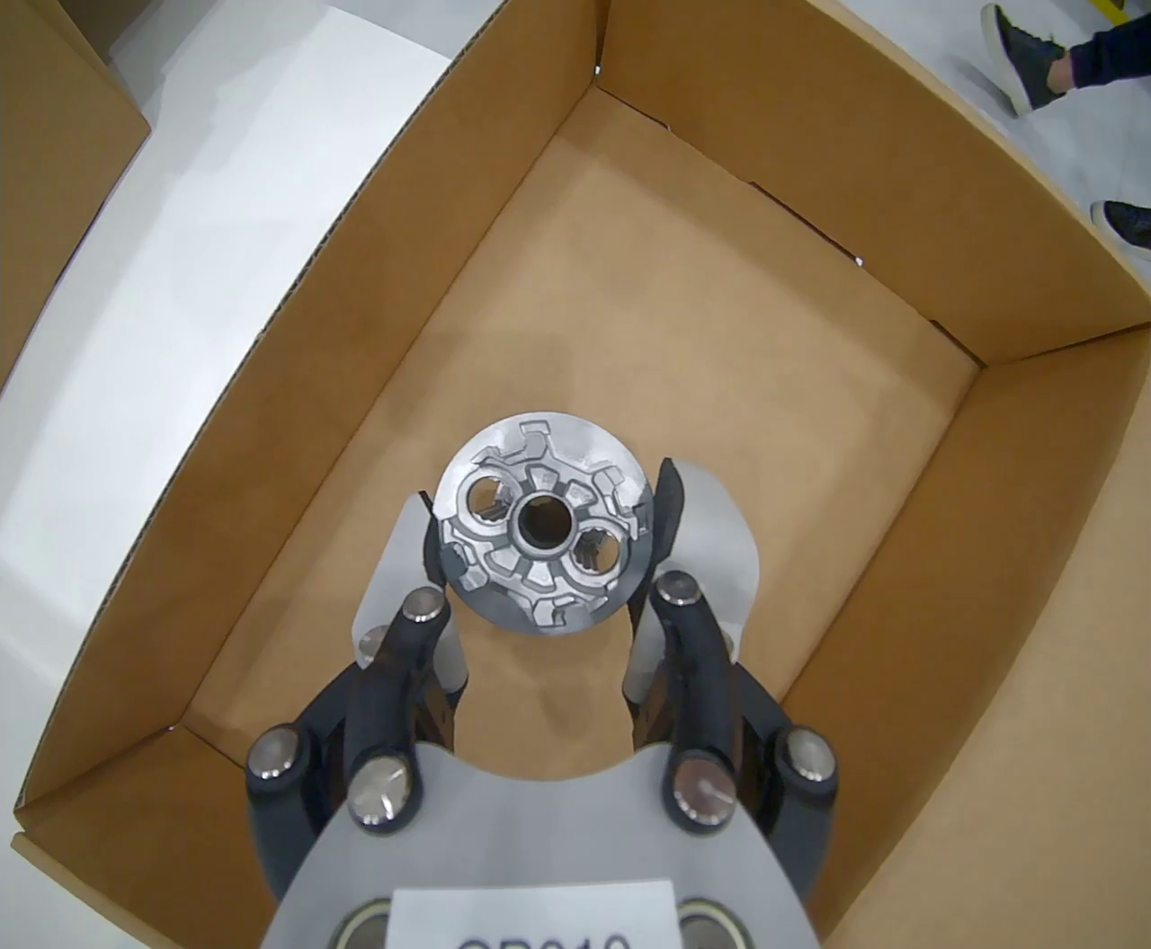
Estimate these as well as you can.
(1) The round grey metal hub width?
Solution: 2.0 inches.
